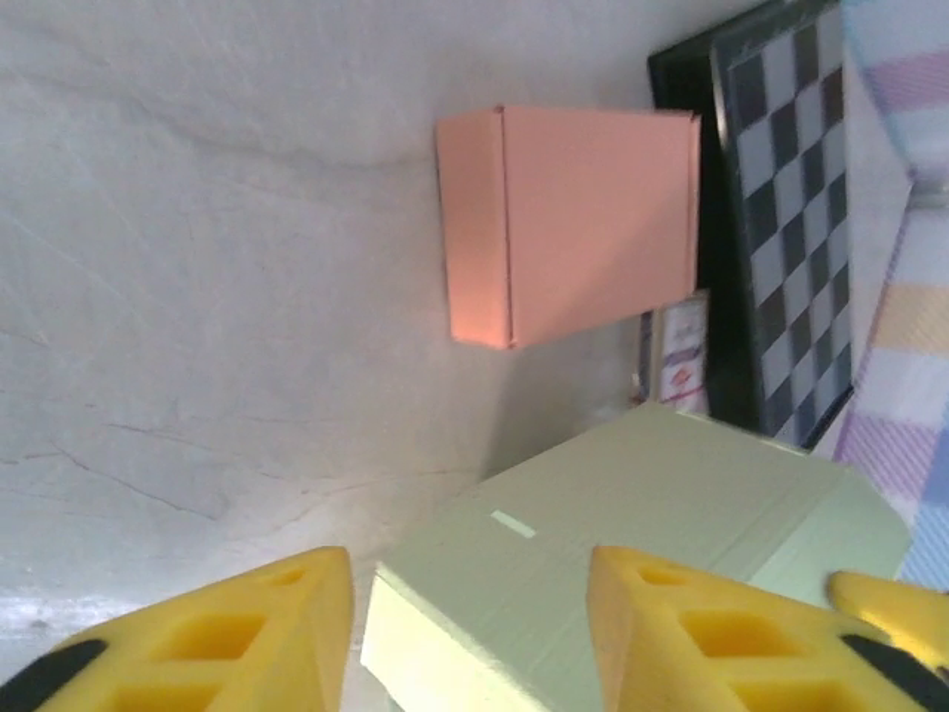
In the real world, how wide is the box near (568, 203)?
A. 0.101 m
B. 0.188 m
A. 0.101 m

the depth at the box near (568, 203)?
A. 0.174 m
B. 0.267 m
B. 0.267 m

